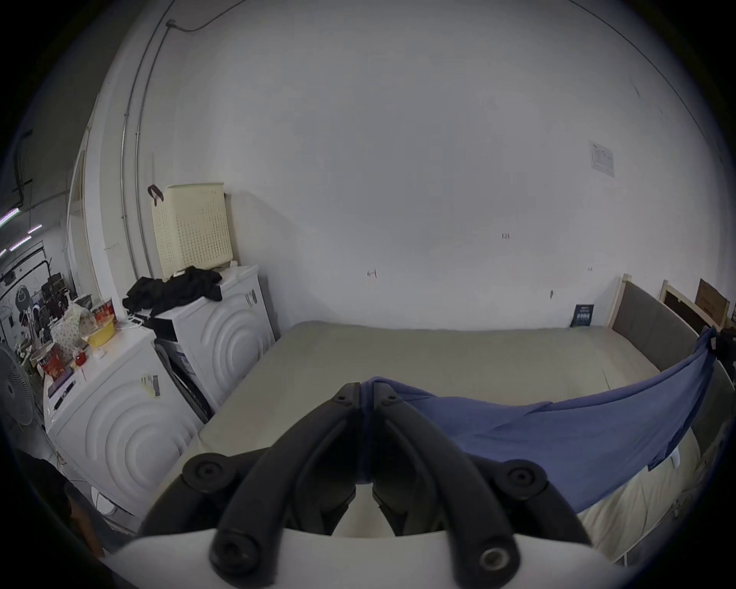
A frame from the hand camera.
Compute the depth of point (556, 355) in camera coordinates.
Answer: Point (556, 355) sits about 71.4 centimetres away.
At what distance from the camera does point (253, 159) appear?
Answer: The camera is 92.1 centimetres from point (253, 159).
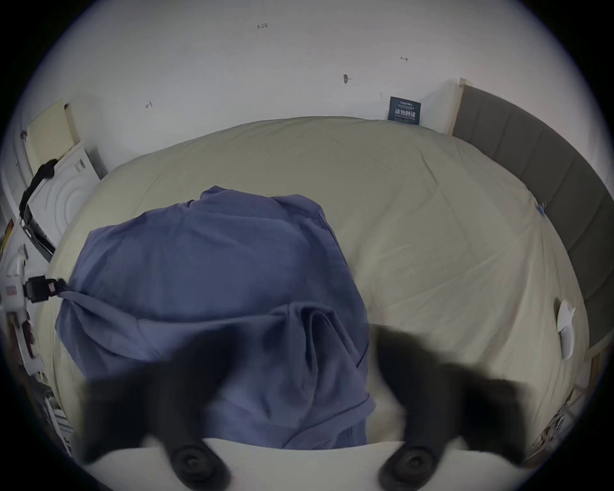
Compute the depth of point (414, 301) in camera coordinates.
Answer: Point (414, 301) sits about 16.2 centimetres away.
At what distance from the camera does point (429, 143) appear?
Answer: The camera is 44.7 centimetres from point (429, 143).
